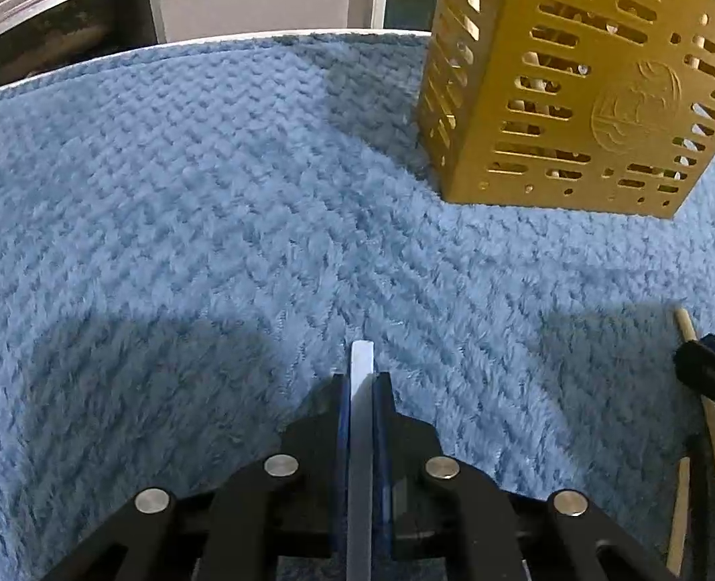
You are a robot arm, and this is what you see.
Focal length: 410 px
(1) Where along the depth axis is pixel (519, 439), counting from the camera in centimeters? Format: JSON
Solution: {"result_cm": 12}
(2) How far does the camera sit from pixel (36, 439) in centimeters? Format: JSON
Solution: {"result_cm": 11}
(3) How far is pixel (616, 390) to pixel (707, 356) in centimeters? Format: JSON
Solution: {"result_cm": 5}
